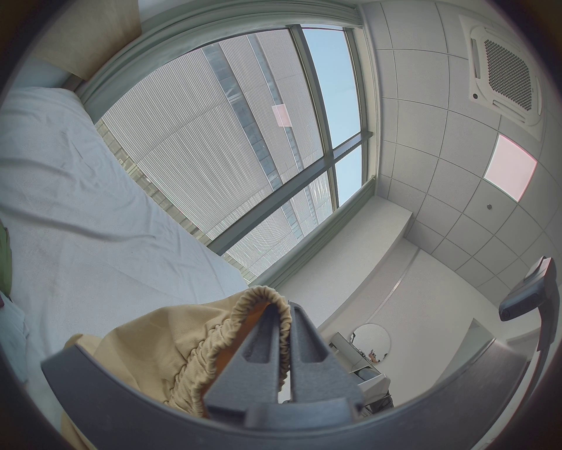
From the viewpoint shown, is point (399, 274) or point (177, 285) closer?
point (177, 285)

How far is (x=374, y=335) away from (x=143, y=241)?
2.847 meters

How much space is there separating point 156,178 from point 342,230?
236.0cm

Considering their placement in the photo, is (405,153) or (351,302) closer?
(405,153)

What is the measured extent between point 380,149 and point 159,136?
8.389 feet

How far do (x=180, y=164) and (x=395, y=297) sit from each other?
3.218m

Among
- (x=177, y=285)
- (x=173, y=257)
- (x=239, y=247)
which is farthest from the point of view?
(x=239, y=247)

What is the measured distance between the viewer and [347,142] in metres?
1.751

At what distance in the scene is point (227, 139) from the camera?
100.2 cm

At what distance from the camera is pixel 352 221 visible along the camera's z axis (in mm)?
2321

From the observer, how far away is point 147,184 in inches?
30.46

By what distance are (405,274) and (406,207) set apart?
1.159 meters

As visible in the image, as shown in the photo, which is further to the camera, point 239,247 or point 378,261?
point 378,261

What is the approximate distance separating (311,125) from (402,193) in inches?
71.87

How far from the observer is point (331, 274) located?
76.23 inches

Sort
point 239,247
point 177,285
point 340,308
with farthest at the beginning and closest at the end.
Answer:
point 340,308
point 239,247
point 177,285

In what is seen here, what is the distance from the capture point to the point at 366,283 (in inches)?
80.81

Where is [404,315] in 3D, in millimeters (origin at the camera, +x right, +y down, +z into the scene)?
(1973, 1440, 1763)

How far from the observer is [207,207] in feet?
3.818

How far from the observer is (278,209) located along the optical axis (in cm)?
157.4

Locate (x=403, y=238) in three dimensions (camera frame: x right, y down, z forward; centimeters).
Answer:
(242.2, 26.9, 247.7)

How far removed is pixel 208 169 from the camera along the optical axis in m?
1.026

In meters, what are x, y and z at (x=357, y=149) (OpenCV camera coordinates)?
(1.128, -1.114, 1.956)
